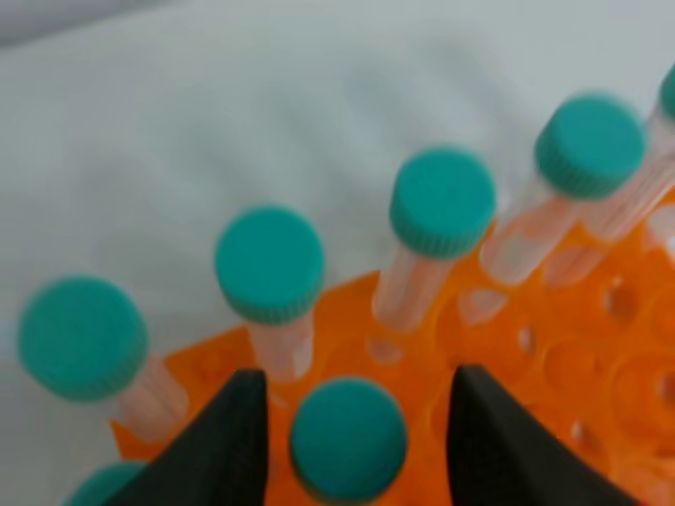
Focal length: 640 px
Prompt: Verify: the spot at pixel column 13, row 222 has smaller depth from the camera than the spot at pixel column 401, row 109.
Response: Yes

Prompt: What's the range from the camera to the spot at pixel column 529, row 228 (inches)?
Response: 7.1 inches

Prompt: For this image, is the camera closer to the spot at pixel column 653, row 136 or not, when compared with the spot at pixel column 296, row 275?
Response: No

Prompt: The spot at pixel column 542, row 209 — depth (inches)?
Response: 6.7 inches

Prompt: What depth would a depth sensor at the camera report for the spot at pixel column 480, row 464 (inches)?
Response: 4.0 inches

